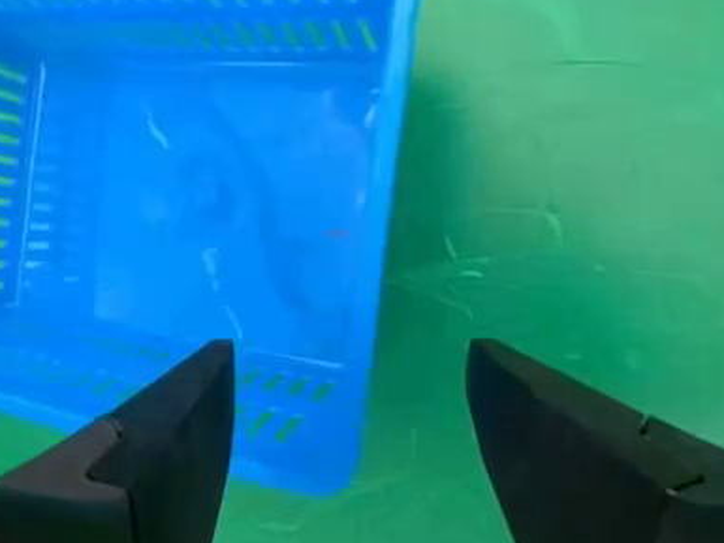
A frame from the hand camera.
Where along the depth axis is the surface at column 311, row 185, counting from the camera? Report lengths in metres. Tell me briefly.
Roughly 0.188 m from the viewpoint.
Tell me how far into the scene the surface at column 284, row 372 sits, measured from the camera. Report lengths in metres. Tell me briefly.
Around 0.185 m.
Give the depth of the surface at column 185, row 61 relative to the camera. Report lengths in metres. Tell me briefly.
Looks like 0.192 m.
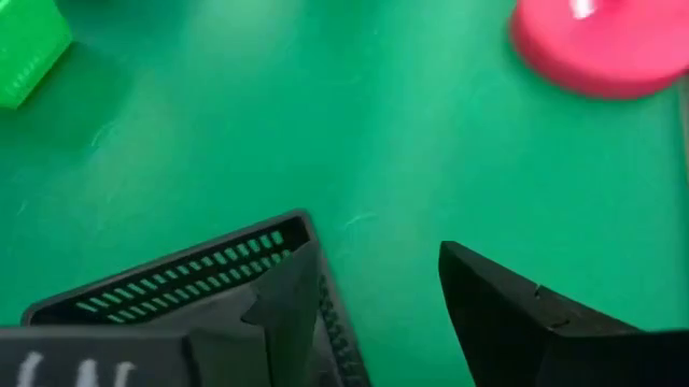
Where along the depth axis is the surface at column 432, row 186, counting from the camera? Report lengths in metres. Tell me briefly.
Roughly 0.268 m from the viewpoint.
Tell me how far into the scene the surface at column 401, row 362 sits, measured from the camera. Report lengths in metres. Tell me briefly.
Around 0.221 m.
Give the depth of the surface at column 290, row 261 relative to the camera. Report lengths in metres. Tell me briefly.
Looks like 0.088 m.
